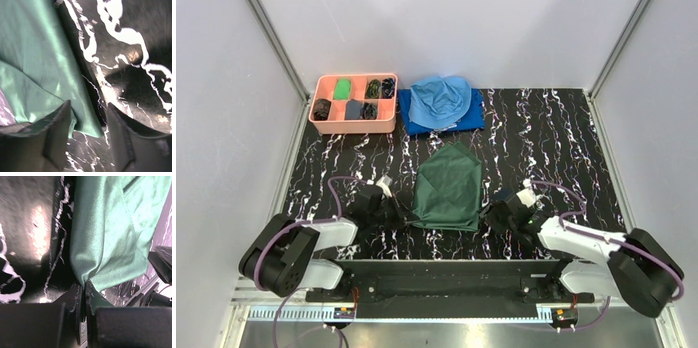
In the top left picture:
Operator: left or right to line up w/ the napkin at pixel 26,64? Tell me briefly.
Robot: With the gripper as reference, the napkin at pixel 26,64 sits to the left.
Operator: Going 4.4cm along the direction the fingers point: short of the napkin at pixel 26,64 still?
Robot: Yes
